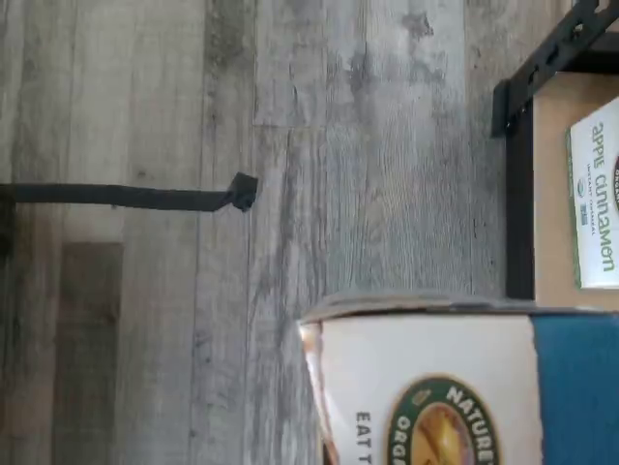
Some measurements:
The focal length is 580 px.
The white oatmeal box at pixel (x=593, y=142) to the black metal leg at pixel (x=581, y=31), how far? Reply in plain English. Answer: Taking depth into account, the white oatmeal box at pixel (x=593, y=142) and the black metal leg at pixel (x=581, y=31) are 80 millimeters apart.
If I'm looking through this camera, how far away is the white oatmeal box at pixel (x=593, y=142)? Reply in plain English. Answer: The white oatmeal box at pixel (x=593, y=142) appears at a camera distance of 417 millimeters.
